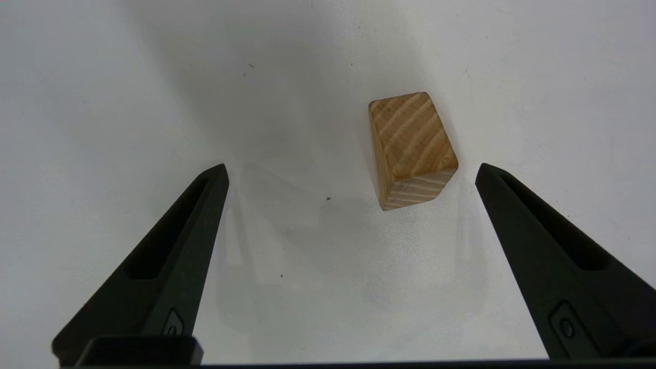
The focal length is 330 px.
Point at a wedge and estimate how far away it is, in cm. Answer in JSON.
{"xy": [413, 148], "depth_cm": 12.3}
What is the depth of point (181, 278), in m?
0.08
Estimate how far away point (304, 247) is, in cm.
15.1
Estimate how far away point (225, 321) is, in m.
0.16
